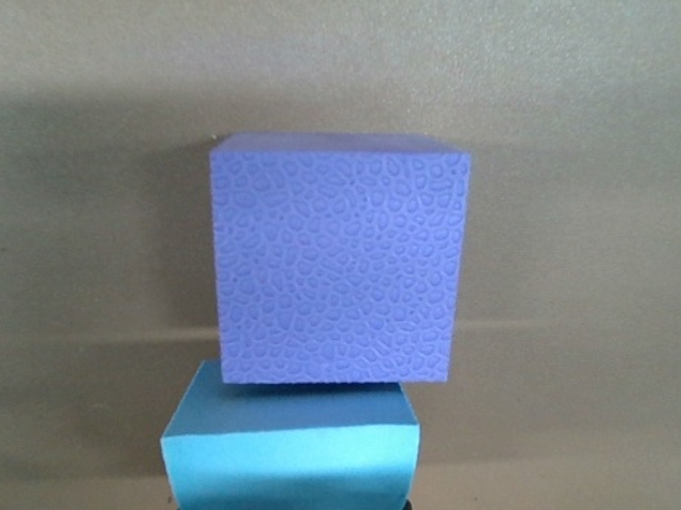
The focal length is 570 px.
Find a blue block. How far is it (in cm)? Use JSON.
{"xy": [292, 475], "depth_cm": 13.5}
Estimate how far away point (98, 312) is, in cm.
20.8
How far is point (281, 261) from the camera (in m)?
0.131
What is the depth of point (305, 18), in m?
0.173
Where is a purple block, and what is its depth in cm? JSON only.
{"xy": [337, 226], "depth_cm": 12.8}
